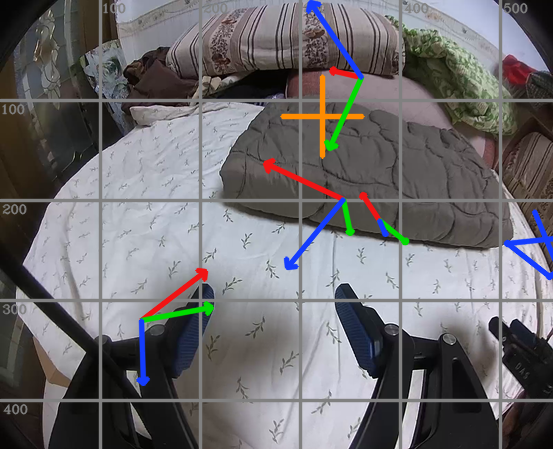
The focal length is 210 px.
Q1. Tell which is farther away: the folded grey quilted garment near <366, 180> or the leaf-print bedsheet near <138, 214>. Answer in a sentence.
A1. The leaf-print bedsheet is deeper.

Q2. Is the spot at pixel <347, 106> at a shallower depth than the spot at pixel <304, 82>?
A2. Yes.

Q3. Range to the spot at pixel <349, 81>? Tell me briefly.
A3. Approximately 48 centimetres.

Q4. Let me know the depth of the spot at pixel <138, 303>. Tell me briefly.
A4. Maybe 20 centimetres.

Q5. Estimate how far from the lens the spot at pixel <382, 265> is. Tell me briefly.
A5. 25 centimetres or so.

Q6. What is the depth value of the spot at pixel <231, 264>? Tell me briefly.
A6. 25 centimetres or so.

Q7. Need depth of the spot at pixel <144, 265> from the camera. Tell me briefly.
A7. Approximately 24 centimetres.

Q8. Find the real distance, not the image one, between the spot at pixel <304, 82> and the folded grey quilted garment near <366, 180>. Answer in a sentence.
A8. The distance is about 48 centimetres.

